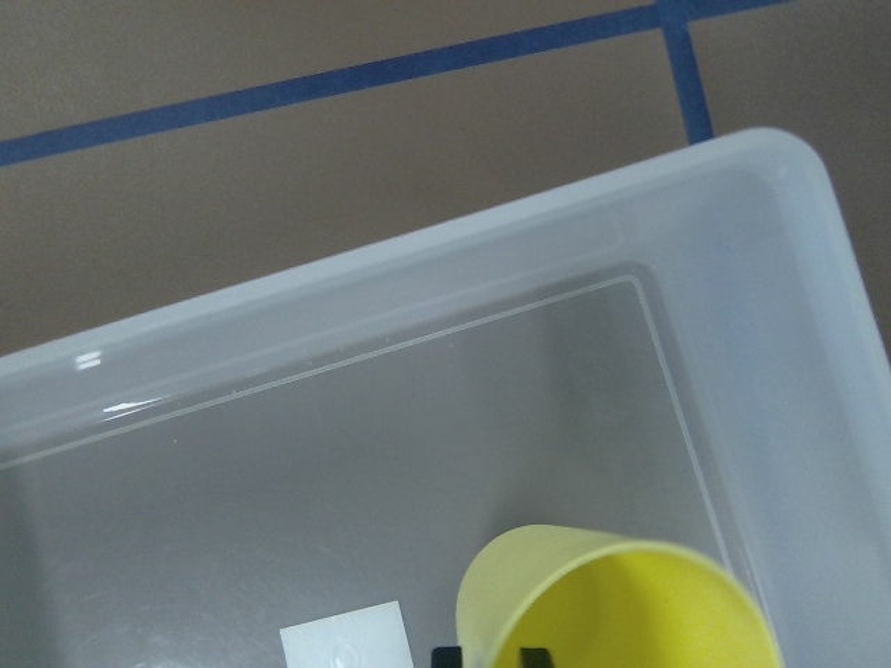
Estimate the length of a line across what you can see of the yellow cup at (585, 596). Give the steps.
Actual size ~ 9.3 cm
Opposite edges: (458, 596), (751, 596)
Size in pixels = 751 - 458 = 293 px
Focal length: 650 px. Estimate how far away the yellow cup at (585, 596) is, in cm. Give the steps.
Depth = focal length * actual size / size in pixels = 650 * 9.3 / 293 = 20.6 cm
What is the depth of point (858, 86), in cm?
24.9
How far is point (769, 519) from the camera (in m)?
0.227
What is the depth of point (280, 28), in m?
0.254
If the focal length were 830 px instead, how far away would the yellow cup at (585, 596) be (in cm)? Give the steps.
Depth = focal length * actual size / size in pixels = 830 * 9.3 / 293 = 26.3 cm
